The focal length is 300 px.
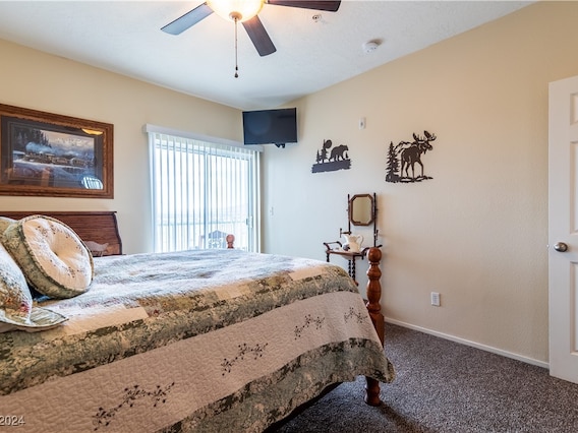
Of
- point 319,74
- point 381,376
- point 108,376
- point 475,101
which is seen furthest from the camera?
point 319,74

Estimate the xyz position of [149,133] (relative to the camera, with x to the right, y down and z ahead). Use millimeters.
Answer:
(-1606, -954, 3476)

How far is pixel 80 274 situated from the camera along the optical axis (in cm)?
119

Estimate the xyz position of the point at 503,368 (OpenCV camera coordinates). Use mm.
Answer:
(1570, 1113, 2177)

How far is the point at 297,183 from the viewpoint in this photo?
4.06 metres

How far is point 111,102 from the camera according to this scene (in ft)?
10.6

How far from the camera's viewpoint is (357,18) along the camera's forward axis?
7.73 ft

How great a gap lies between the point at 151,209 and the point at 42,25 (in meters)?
1.84

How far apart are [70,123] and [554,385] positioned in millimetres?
4464

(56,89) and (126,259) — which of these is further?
(56,89)

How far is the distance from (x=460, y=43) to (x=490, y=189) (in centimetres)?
132

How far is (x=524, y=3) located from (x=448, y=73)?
64 cm

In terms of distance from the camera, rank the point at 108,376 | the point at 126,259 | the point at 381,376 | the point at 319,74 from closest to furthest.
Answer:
1. the point at 108,376
2. the point at 381,376
3. the point at 126,259
4. the point at 319,74

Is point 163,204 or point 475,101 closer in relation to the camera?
point 475,101

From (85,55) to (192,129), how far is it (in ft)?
4.21

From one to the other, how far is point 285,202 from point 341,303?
273 centimetres

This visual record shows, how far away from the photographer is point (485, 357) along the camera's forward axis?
92.6 inches

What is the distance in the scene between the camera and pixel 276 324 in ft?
4.29

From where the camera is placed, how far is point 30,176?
9.03ft

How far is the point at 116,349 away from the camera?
864mm

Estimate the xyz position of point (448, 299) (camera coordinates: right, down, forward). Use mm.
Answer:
(1444, 750, 2698)

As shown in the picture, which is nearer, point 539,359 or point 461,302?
point 539,359

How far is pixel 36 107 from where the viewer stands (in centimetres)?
279
